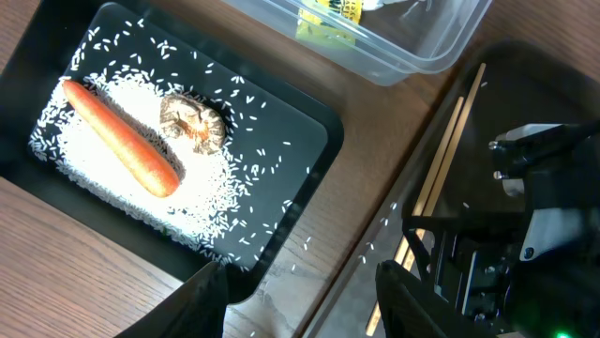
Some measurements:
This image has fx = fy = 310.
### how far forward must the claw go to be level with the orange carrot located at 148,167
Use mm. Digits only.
163

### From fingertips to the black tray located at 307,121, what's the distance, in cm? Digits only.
20.6

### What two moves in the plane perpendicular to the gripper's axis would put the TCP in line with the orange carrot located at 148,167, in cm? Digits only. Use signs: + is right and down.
[-13.1, 4.1]

